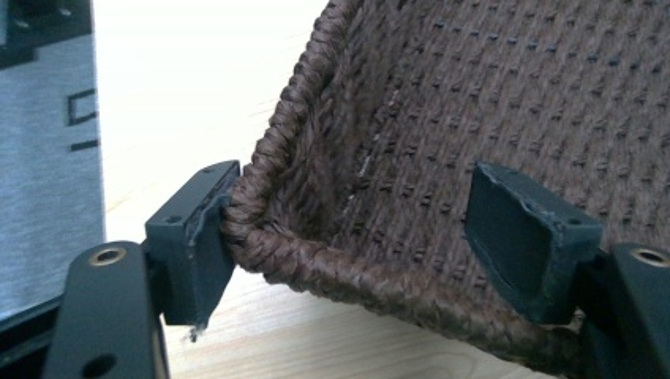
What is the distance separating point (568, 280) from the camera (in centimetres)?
7.2

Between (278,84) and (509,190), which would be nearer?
(509,190)

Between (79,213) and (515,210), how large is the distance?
108.0cm

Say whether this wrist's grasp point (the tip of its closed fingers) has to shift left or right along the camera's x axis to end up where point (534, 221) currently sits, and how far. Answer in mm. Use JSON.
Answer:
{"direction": "right", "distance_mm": 35}

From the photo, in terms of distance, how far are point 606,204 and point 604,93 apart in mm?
72

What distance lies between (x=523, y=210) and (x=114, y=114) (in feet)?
0.839

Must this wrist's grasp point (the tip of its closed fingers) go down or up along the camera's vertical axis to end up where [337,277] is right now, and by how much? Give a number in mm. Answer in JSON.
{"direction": "down", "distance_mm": 20}

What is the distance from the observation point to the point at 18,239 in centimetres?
88.6

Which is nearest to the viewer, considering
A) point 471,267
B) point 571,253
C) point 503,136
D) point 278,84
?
point 571,253

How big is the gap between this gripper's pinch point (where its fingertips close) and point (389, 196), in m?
0.087

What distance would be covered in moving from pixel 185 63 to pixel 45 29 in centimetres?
126.2

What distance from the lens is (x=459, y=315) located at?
3.04 inches

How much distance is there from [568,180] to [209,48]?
0.815 feet

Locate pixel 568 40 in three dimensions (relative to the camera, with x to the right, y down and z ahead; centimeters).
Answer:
(15.1, -9.7, 22.0)

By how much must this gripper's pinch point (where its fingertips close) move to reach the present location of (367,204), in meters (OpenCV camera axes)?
(0.008, 0.006, 0.083)

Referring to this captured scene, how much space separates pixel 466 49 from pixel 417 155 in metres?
0.084

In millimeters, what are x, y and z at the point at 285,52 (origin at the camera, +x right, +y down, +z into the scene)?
(-35, -96, 240)

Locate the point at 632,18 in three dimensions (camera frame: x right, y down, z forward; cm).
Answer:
(19.3, -11.1, 22.1)

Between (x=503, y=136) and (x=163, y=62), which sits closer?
(x=503, y=136)

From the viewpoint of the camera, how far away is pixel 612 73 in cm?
21.1

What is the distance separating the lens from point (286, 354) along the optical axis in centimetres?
17.7

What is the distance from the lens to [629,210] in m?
0.184

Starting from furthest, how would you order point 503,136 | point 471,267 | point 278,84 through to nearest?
point 278,84, point 503,136, point 471,267

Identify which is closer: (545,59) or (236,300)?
(236,300)

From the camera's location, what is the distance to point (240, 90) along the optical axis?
0.762ft

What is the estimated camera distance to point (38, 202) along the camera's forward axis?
0.912 meters

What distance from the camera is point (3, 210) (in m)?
0.914
